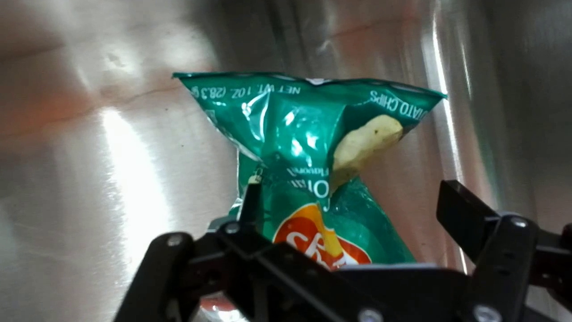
Judging by eye, the spot at column 293, row 119 is 140 mm from the camera.
Measured point to point, the spot at column 293, row 119 and the green potato-chip packet seen at column 304, row 156 are 17 mm apart.
The green potato-chip packet seen at column 304, row 156 appears at a camera distance of 139 mm.
The actual distance between the spot at column 201, row 141 and the spot at column 233, row 21 is close to 73 mm.
